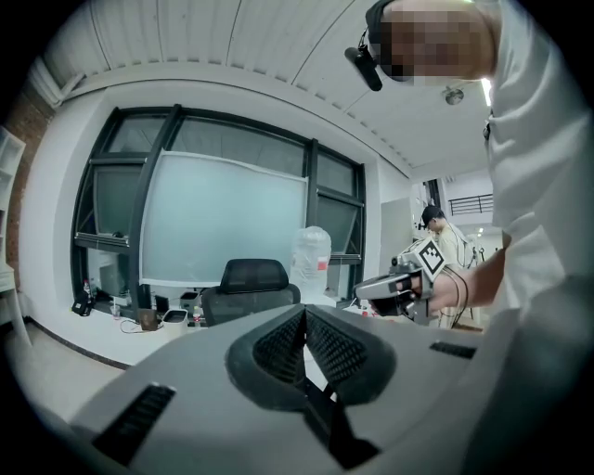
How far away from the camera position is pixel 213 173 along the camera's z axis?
3.869 ft

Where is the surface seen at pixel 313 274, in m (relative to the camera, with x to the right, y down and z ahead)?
(0.083, 0.236, 0.871)

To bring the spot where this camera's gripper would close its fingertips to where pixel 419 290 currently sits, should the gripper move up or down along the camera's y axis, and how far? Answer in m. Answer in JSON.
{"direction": "down", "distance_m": 0.048}

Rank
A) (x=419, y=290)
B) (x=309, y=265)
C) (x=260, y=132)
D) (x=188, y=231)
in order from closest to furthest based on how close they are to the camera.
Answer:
(x=419, y=290)
(x=309, y=265)
(x=188, y=231)
(x=260, y=132)

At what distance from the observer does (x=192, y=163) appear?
1080 millimetres

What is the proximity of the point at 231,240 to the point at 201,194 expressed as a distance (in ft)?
1.743

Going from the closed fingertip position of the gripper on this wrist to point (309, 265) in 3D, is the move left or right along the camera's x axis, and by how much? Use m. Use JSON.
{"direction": "right", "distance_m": 0.051}

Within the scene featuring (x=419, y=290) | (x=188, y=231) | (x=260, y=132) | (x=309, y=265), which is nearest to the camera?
(x=419, y=290)

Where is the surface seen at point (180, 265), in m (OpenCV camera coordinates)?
(-1.087, 0.262, 1.036)

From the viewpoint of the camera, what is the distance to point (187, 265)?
106.6cm

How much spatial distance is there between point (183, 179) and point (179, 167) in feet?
0.461

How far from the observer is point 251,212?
1363mm

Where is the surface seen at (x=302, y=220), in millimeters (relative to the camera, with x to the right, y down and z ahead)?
(23, -196, 1625)

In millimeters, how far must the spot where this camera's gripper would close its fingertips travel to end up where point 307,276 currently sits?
784

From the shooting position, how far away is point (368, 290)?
23.0 centimetres

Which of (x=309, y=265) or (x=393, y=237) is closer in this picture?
(x=309, y=265)

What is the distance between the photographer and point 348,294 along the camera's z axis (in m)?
2.040

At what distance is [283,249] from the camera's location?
1511 millimetres

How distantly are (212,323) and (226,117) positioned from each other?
193.5cm

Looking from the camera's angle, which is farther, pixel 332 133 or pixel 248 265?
pixel 332 133

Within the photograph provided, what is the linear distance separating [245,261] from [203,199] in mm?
890

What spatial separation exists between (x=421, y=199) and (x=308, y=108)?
10.387 feet

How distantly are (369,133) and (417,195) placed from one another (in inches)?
75.26

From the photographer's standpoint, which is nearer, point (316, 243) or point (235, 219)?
point (316, 243)

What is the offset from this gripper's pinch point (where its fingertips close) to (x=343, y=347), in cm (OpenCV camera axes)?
(1.6, 0.7, -4.7)

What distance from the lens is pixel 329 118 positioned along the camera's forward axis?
1350mm

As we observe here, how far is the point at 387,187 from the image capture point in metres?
1.856
